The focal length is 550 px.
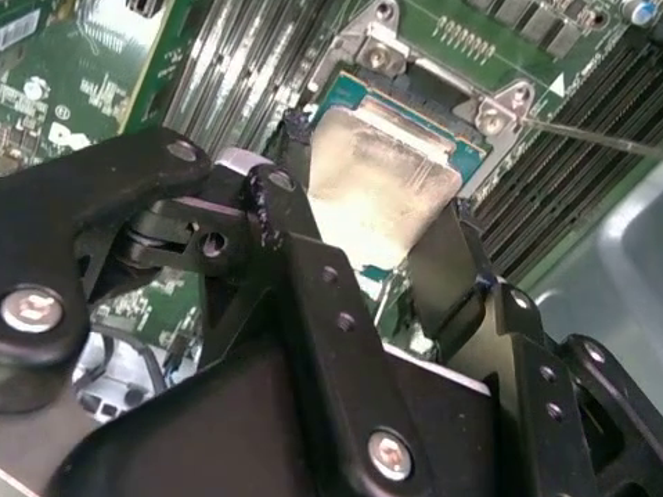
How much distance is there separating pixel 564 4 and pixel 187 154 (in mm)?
132

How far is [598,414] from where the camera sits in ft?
0.340

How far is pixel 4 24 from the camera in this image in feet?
0.432

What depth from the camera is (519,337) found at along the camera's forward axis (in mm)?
103

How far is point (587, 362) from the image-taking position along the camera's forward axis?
0.109m

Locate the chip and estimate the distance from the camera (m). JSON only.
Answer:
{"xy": [379, 173], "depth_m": 0.143}

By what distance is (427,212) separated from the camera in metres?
0.151

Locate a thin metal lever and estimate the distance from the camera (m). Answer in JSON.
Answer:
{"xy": [601, 139], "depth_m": 0.194}

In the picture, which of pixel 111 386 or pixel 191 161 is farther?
pixel 111 386

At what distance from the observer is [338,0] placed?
16.9 centimetres

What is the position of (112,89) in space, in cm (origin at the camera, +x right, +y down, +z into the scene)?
(-7.7, -5.6, 19.0)

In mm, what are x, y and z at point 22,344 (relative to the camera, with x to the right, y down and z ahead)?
(-32, 10, 57)

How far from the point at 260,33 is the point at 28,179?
116 millimetres

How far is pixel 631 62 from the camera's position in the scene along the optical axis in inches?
6.99

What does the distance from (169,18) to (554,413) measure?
0.429 ft

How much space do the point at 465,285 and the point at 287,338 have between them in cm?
6.2

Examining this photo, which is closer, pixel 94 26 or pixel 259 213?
pixel 259 213

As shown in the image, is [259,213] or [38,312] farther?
[259,213]

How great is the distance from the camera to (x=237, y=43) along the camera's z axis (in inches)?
6.95
